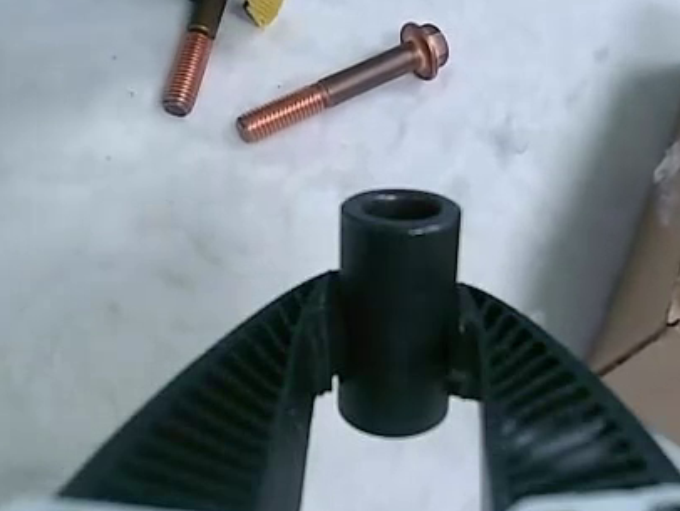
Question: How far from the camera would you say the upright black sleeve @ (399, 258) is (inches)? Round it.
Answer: Close to 5 inches.

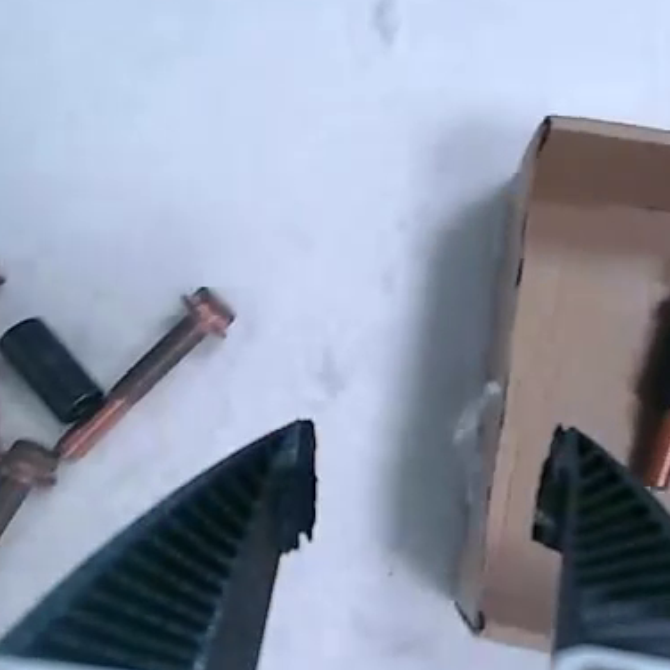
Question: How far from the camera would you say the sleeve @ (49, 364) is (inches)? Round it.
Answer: Close to 10 inches.

